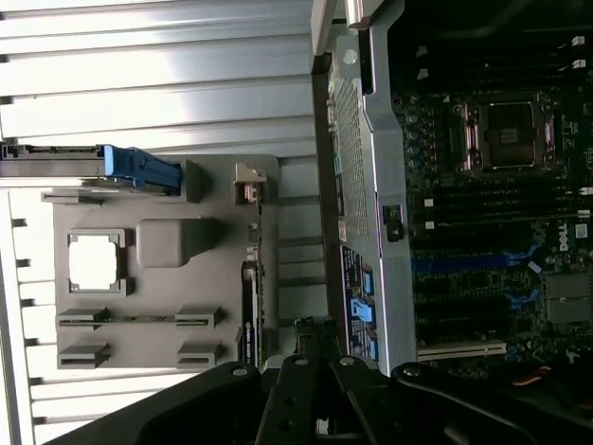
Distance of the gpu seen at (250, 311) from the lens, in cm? 28.9 centimeters
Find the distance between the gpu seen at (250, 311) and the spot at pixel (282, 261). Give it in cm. 8.9 centimeters
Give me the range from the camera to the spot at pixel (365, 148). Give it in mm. 214 millimeters
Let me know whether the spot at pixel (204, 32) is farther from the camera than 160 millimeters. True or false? True
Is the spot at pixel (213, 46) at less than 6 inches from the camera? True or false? False
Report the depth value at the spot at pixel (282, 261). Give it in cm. 36.9 centimeters
